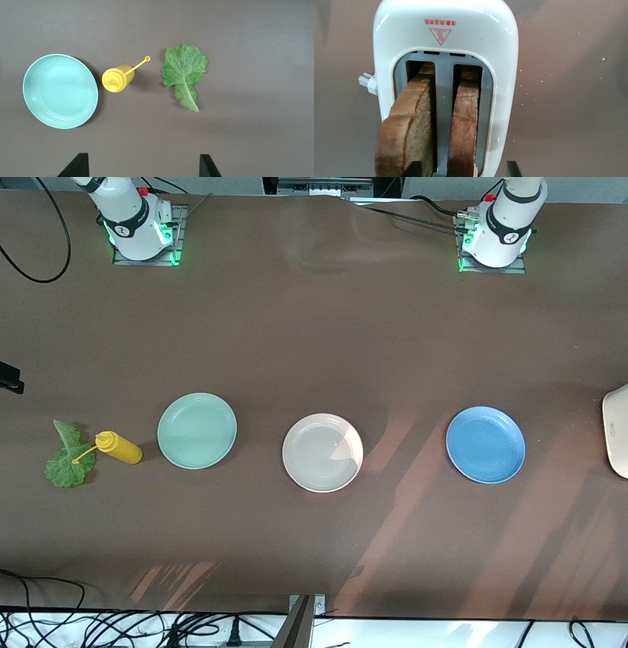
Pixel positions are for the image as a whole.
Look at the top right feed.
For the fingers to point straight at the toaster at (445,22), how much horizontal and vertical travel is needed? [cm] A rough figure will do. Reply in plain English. The alignment correction needed for the toaster at (445,22) in the gripper's frame is 1 cm left and 12 cm up.
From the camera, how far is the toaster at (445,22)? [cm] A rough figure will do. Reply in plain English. The camera sees the toaster at (445,22) at a depth of 15 cm.
